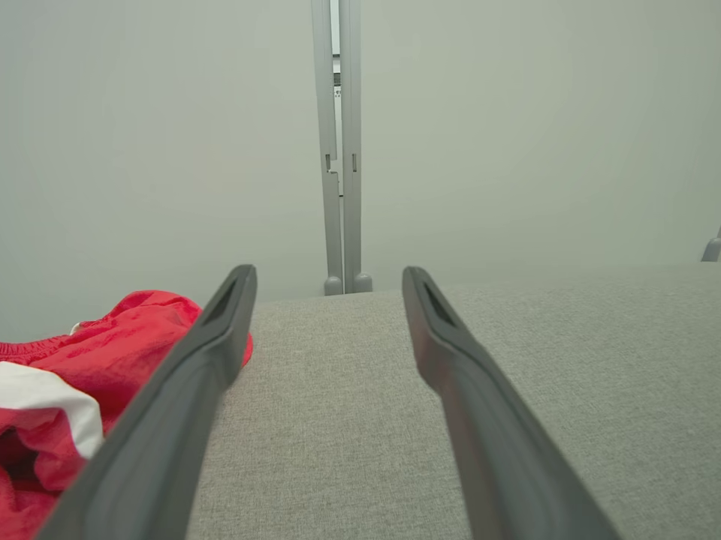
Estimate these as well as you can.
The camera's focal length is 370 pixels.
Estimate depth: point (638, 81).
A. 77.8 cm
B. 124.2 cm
A
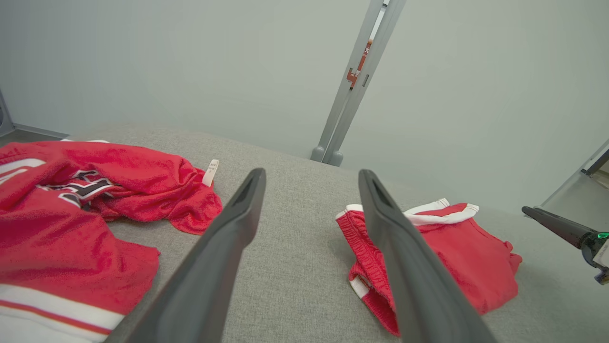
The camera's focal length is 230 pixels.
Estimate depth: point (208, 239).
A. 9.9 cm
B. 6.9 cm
B
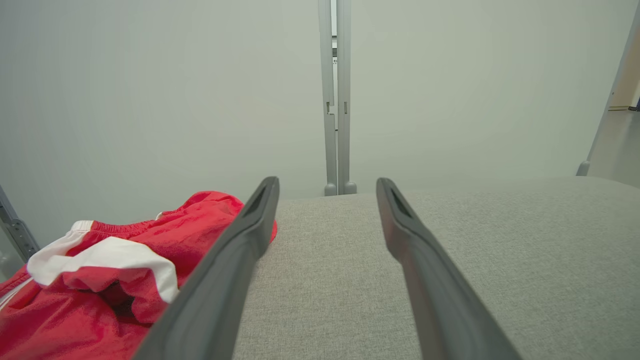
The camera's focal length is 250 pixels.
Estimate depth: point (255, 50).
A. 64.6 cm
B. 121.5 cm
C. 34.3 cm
A
